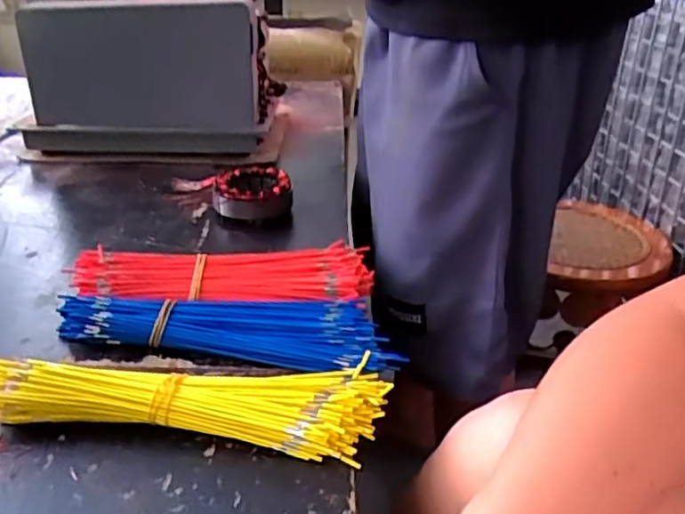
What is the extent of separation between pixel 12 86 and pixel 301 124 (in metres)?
0.56

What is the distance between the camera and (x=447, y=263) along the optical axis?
0.62 meters

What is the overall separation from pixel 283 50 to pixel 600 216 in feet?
2.26

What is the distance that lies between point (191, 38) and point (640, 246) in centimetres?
76.9

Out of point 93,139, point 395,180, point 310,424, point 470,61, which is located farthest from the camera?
point 93,139

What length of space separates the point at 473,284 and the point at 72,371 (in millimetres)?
364

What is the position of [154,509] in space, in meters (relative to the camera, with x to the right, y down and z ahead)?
(-0.109, 0.145, 0.366)

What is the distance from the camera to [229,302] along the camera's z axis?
515mm

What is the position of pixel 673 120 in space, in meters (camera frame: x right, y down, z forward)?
(0.556, -0.229, 1.066)

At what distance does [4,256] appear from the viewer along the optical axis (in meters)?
0.62

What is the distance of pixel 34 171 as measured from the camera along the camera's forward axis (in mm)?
839

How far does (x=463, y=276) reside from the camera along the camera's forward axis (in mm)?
616

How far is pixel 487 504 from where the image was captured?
0.835 ft

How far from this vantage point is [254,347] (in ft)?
1.58

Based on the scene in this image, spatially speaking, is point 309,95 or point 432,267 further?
point 309,95

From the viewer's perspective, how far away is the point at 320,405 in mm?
413

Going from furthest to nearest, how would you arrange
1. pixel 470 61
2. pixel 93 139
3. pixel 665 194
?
1. pixel 665 194
2. pixel 93 139
3. pixel 470 61

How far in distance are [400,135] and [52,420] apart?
405 millimetres

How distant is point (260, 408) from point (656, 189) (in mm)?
971

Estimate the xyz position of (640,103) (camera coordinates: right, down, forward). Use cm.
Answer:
(55.2, -28.4, 117.4)

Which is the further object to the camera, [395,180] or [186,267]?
[395,180]

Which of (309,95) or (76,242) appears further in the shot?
(309,95)

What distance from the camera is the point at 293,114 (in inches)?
42.39
